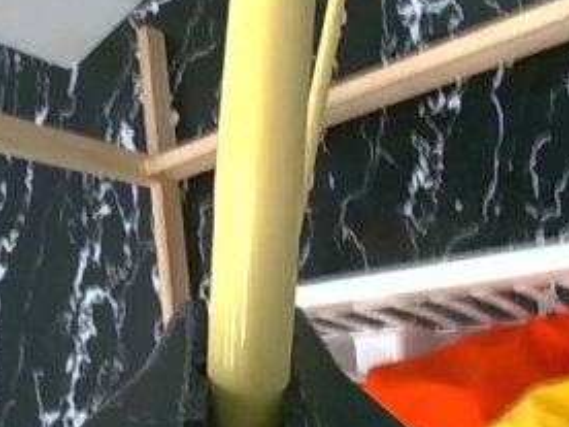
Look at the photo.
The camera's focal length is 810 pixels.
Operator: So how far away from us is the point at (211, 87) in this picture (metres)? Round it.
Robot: Its depth is about 0.69 metres.
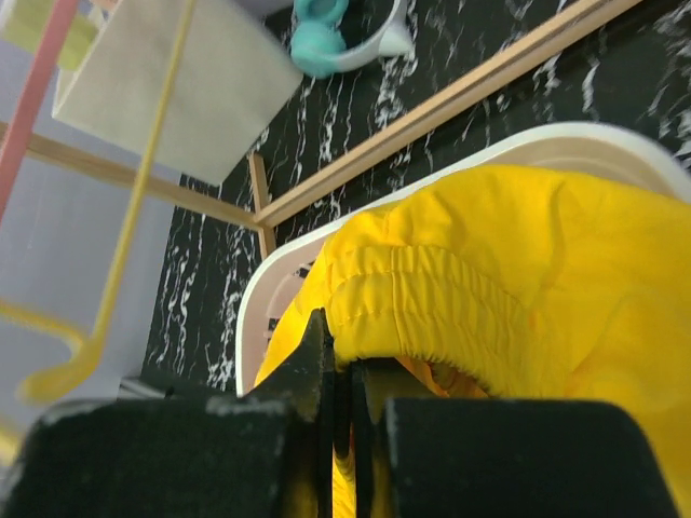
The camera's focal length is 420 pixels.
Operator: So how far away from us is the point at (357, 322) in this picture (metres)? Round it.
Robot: Its depth is about 0.11 metres.
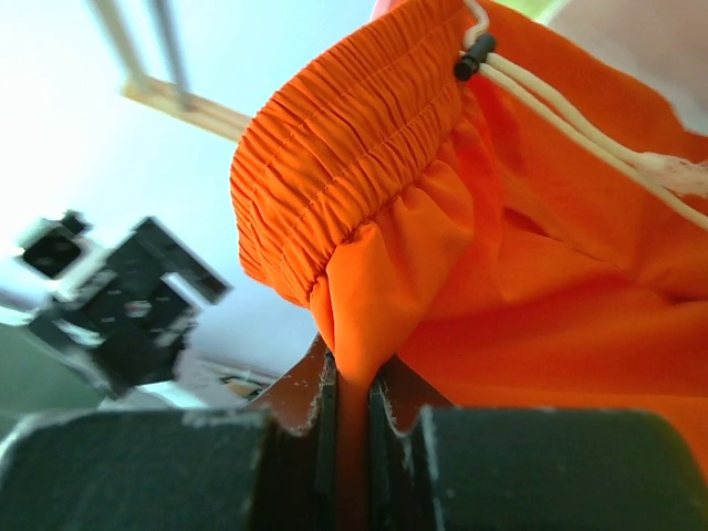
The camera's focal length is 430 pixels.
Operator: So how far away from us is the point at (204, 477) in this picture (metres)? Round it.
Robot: Its depth is about 0.03 metres.
